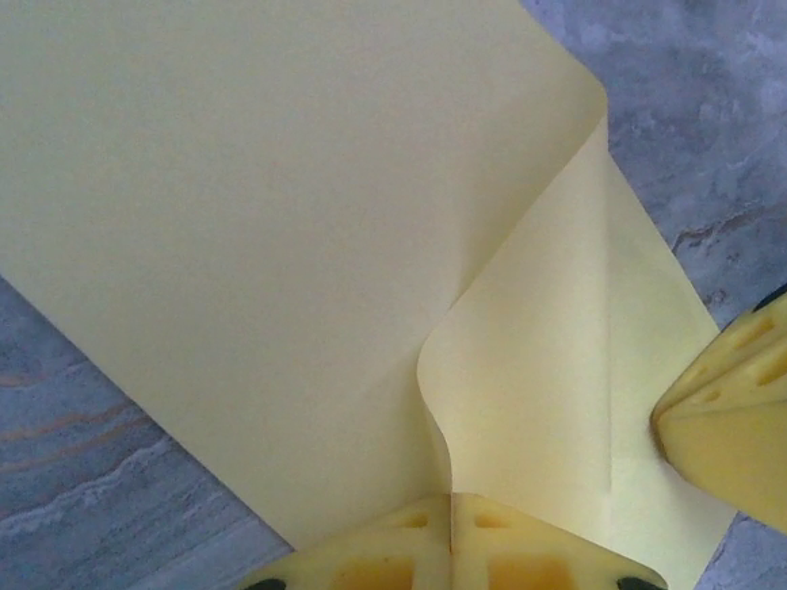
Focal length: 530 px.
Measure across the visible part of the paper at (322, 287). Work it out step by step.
Real size ≈ 12.7 cm
Opposite edges: (16, 287), (690, 287)
Size in the image = 690 − 16 = 674 px
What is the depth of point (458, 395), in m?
0.097
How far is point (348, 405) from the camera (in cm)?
8.8
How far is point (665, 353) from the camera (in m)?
0.121
